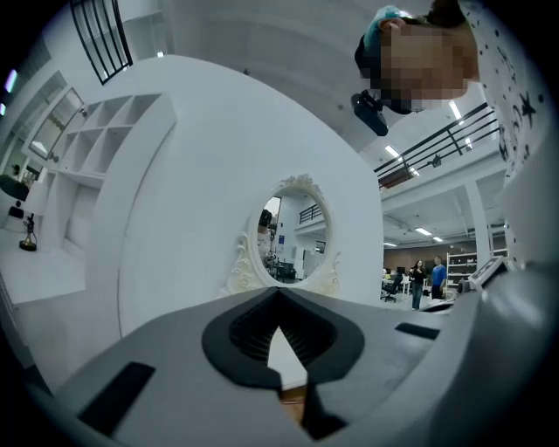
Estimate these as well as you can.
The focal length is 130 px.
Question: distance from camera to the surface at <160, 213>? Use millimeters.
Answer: ~576 mm.

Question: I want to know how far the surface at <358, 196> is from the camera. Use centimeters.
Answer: ~100 cm.

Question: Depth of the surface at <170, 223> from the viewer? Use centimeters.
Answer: ~59 cm.

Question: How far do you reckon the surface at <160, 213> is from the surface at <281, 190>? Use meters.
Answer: ~0.70 m.

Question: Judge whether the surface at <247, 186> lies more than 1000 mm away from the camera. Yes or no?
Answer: No.

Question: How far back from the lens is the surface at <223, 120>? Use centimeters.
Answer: ~77 cm.

